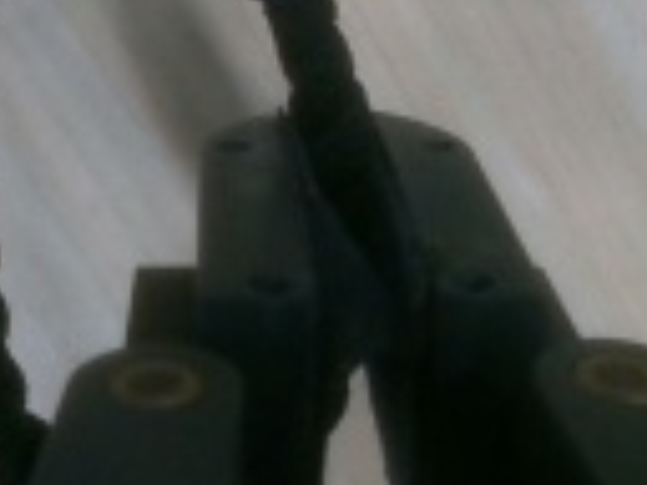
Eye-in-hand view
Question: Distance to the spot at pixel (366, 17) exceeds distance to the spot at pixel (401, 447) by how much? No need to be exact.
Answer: 52 mm

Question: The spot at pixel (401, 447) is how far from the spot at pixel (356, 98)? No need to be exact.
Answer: 28 mm

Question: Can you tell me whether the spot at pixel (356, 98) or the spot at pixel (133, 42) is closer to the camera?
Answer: the spot at pixel (356, 98)

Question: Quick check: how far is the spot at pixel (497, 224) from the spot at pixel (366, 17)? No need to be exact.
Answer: 57 mm

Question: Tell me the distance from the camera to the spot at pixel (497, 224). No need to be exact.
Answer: 86 mm

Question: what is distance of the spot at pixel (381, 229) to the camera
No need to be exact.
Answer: 87 mm

